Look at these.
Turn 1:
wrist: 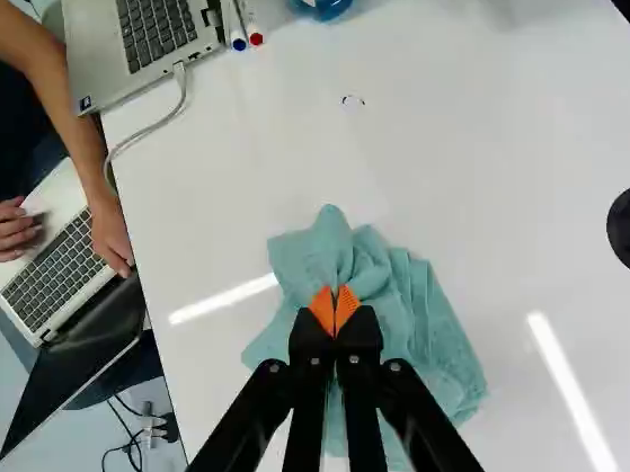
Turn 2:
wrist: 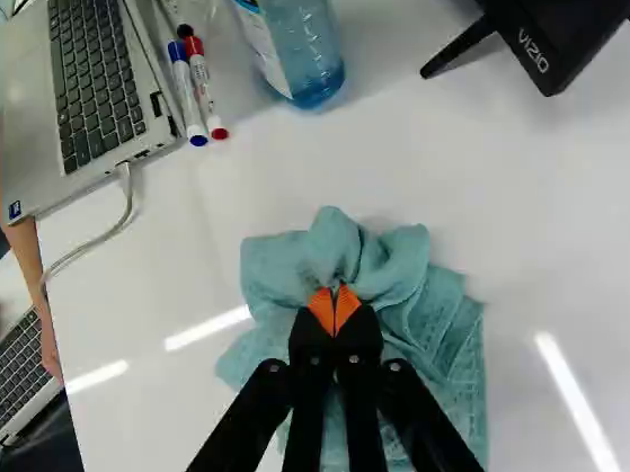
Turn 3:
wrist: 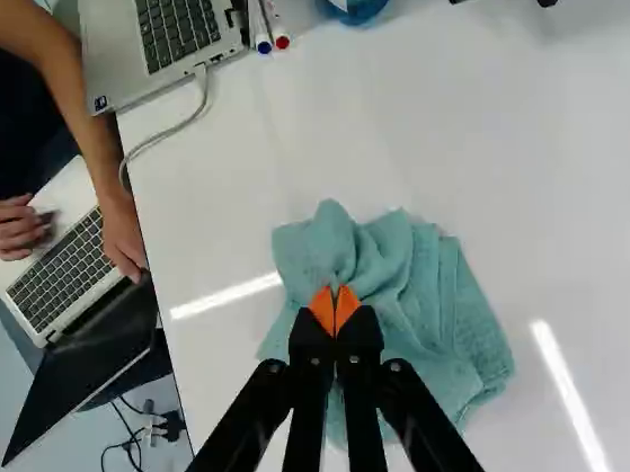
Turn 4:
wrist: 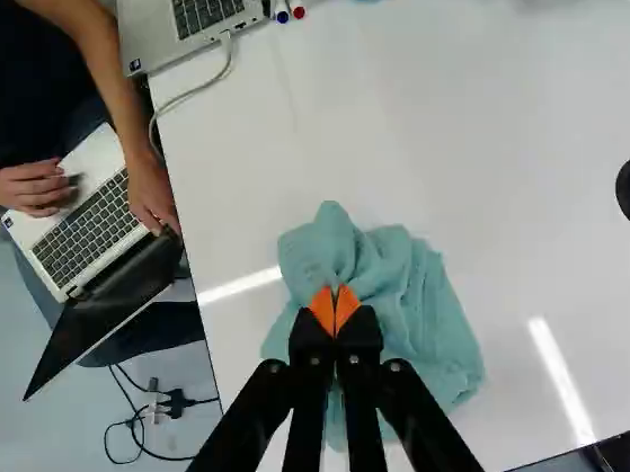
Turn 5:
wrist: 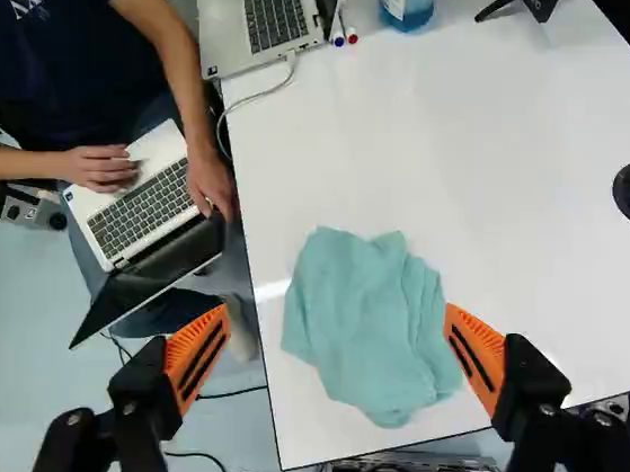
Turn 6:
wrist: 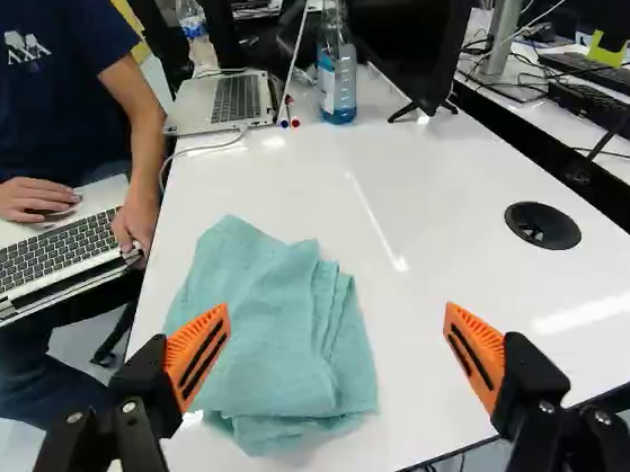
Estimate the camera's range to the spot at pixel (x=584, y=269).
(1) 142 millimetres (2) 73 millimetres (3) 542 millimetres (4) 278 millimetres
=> 4
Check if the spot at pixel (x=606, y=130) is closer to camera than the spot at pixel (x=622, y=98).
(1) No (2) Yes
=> 2
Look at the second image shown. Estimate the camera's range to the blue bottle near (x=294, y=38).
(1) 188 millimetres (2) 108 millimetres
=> 1
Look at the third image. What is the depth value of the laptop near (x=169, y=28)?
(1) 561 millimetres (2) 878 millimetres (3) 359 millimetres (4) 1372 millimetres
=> 3
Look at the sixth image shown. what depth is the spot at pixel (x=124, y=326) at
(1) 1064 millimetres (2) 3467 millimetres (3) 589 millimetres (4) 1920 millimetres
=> 1
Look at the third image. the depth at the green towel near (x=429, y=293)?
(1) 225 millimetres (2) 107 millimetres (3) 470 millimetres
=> 1
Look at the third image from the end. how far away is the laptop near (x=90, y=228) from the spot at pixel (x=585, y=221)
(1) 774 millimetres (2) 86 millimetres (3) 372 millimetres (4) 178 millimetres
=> 1
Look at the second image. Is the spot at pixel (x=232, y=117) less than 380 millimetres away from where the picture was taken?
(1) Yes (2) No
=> 1
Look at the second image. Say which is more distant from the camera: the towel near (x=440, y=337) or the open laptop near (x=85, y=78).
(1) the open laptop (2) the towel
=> 1
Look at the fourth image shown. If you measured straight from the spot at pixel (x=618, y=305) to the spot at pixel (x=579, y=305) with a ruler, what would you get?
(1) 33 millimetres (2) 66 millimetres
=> 1
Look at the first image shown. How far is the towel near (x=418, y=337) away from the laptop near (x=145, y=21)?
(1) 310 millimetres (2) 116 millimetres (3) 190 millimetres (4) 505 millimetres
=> 4
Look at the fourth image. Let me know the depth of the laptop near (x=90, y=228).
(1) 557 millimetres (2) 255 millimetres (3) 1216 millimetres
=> 1
